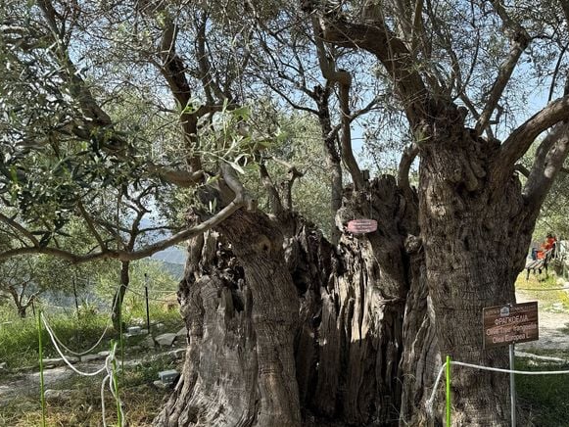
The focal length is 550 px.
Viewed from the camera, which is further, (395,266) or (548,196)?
(548,196)

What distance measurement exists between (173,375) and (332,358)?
222 cm

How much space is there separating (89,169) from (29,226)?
0.94 m

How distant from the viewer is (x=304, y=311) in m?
5.69

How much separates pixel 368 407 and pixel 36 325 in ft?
22.5

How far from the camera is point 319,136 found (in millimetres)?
8070

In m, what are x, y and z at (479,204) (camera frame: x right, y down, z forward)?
(1.40, -0.07, 3.91)

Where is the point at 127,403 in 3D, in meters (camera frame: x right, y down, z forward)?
(-1.63, 1.98, 5.83)

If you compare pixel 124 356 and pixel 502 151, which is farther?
pixel 124 356

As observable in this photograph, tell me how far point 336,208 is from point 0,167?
503 centimetres

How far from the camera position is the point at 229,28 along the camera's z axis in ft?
12.2

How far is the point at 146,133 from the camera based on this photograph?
15.0 feet

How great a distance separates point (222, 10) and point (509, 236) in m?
2.65

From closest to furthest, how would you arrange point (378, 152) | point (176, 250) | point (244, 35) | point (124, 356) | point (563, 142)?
1. point (244, 35)
2. point (563, 142)
3. point (378, 152)
4. point (124, 356)
5. point (176, 250)

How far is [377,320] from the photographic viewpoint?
5183 millimetres

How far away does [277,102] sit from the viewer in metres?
6.57

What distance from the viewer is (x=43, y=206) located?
253 cm

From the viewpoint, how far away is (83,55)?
403 centimetres

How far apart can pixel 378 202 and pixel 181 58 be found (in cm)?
226

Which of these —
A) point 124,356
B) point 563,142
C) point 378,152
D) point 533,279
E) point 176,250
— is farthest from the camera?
point 533,279

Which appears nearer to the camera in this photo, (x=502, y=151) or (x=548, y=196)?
(x=502, y=151)

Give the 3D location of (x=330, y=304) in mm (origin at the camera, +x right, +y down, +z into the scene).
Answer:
(476, 933, 5660)

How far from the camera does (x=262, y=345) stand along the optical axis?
4713 mm
